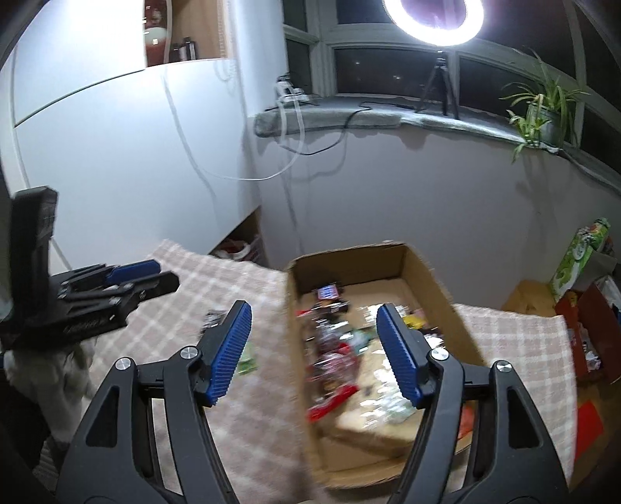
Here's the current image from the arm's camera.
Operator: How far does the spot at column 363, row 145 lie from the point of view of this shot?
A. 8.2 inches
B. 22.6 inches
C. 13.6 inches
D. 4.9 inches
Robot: B.
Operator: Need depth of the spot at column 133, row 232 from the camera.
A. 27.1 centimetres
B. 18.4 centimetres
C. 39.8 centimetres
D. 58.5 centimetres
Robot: C.
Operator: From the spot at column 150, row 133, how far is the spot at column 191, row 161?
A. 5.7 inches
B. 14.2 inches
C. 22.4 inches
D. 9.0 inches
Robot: A.
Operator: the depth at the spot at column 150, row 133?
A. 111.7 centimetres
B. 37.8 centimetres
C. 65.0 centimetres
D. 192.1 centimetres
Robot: B.
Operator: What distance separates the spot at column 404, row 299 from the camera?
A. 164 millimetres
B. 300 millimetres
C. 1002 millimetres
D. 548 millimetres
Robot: B.
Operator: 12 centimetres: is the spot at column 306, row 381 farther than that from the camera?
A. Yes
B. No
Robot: A.
